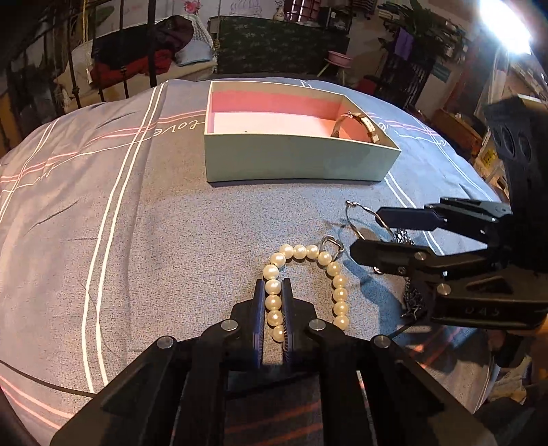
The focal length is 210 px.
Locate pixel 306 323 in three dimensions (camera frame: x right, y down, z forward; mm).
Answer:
(14, 39, 83)

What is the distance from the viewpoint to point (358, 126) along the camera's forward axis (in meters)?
0.25

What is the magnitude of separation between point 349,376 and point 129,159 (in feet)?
0.92

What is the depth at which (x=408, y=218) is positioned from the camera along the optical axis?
14.6cm

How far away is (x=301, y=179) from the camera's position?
0.20 m

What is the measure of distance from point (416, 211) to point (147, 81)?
4.788 ft

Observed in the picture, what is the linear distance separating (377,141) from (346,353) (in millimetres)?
226

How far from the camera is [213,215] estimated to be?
0.16 m

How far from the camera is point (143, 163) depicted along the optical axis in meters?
0.20

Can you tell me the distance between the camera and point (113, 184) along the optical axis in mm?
175

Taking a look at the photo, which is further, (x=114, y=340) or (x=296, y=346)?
(x=114, y=340)

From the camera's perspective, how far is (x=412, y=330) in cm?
11.9

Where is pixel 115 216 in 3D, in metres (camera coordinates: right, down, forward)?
(-0.145, -0.013, 0.153)

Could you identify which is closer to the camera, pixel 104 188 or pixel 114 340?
pixel 114 340

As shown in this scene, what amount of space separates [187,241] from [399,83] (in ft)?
8.67

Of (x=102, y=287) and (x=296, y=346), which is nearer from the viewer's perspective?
(x=296, y=346)

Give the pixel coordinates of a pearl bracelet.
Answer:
(300,252)

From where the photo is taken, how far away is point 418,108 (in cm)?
182.1
